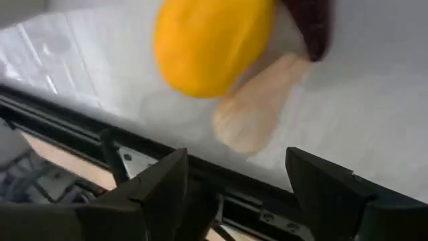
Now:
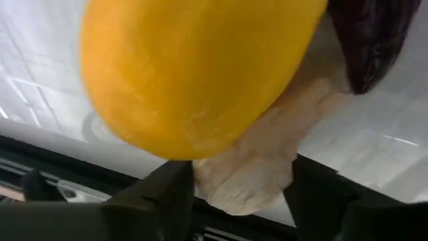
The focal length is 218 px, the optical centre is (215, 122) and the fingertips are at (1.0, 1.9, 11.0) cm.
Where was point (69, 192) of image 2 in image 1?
[128, 156]
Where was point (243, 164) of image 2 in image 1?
[239, 109]
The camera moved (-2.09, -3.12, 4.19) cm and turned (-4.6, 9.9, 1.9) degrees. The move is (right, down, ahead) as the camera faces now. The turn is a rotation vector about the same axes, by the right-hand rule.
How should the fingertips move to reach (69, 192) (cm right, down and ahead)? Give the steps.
Same point in image 1: (128, 156)
Lens distortion: small
Without the rotation = (128, 156) rotated by (4.6, -9.9, -1.9) degrees = (83, 144)
Shift in y = 144 - 192 = -48 px
Pixels from centre = 144 - 122 = 22 px
Depth = (focal length * move down - pixels from centre * move ahead) / shift = (218 * (-3.12) - 22 * 4.19) / (-48) = (-680.16 - 92.18) / (-48) = -772.34 / (-48) = 16.1 cm
Right of the camera: about -11.0 cm
Down from the camera: about 5.2 cm
Offset = (right, down, depth) - fingertips = (-11.0, 5.2, 16.1) - (1.0, 1.9, 11.0) = (-12.0, 3.3, 5.1) cm
Is that point where the fingertips would close? no
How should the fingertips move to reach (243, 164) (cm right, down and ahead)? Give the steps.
Same point in image 1: (239, 109)
Lens distortion: small
Without the rotation = (239, 109) rotated by (4.6, -9.9, -1.9) degrees = (201, 91)
Shift in y = 91 - 164 = -73 px
Pixels from centre = 91 - 122 = -31 px
Depth = (focal length * move down - pixels from centre * move ahead) / shift = (218 * (-3.12) - (-31) * 4.19) / (-73) = (-680.16 - (-129.89)) / (-73) = -550.27 / (-73) = 7.5 cm
Right of the camera = (x - centre x) * depth / focal length = (243 - 215) * 7.5 / 218 = 1.0 cm
Down from the camera = (y - centre y) * depth / focal length = (164 - 122) * 7.5 / 218 = 1.4 cm
Offset = (right, down, depth) - fingertips = (1.0, 1.4, 7.5) - (1.0, 1.9, 11.0) = (0.0, -0.5, -3.5) cm
Is that point where the fingertips would close? maybe
